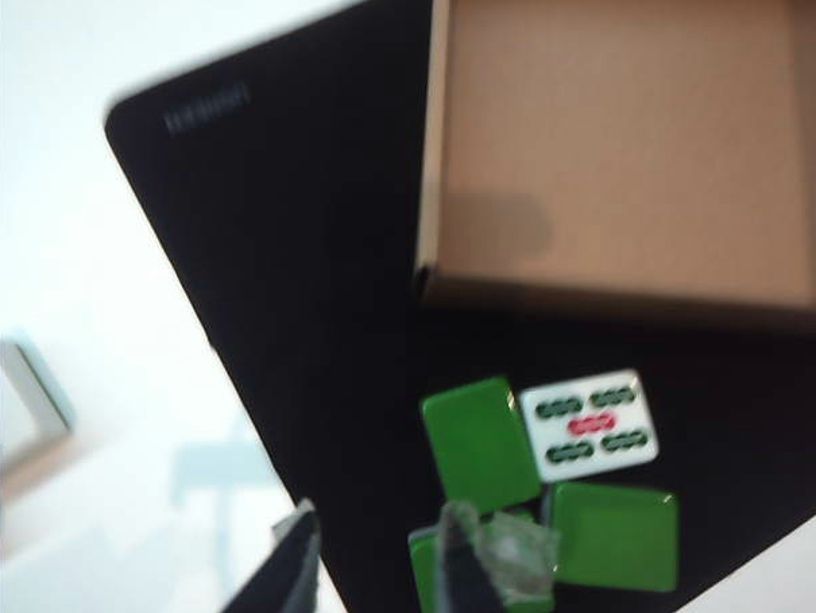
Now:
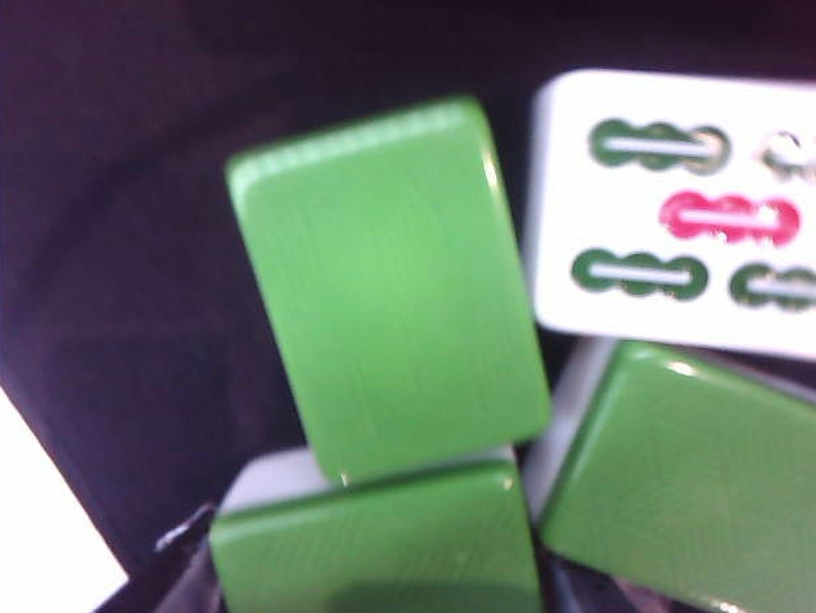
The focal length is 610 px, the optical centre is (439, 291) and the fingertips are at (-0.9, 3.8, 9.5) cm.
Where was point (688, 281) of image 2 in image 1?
[587, 450]
